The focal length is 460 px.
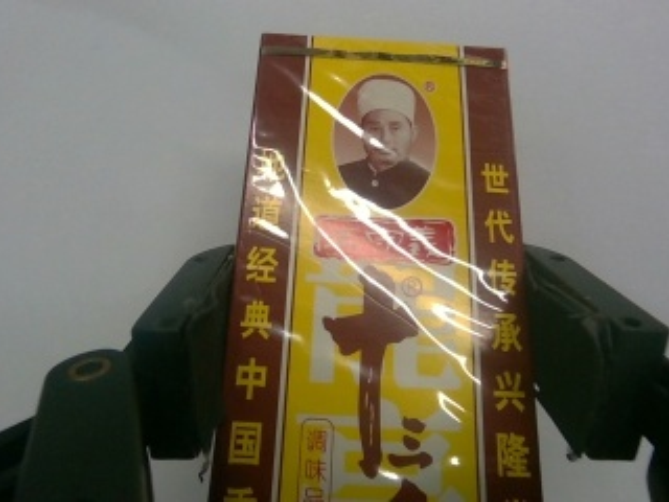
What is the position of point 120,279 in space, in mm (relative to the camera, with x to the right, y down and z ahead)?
(-71, 9, 150)

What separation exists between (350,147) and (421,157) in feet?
0.049

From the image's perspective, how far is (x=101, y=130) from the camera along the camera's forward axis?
0.173 metres

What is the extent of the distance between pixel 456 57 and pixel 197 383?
0.087 m

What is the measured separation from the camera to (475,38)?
0.616 ft

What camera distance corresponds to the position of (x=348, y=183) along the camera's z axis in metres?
0.093

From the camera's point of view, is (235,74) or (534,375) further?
(235,74)

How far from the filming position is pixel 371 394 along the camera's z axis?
81mm

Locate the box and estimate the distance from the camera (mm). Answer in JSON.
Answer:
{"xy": [377, 293], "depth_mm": 86}

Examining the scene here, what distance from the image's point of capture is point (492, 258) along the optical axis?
0.089 metres

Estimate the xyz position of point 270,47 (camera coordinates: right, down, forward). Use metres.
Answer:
(-0.014, -0.046, 0.103)

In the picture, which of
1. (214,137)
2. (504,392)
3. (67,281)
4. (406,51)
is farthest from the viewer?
(214,137)

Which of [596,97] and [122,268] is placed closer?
[122,268]

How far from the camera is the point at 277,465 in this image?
7.8cm

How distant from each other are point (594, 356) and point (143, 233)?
5.47 inches

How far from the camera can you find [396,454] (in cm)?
7.8

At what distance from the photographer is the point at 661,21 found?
0.630 feet

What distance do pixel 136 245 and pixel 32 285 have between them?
36 mm
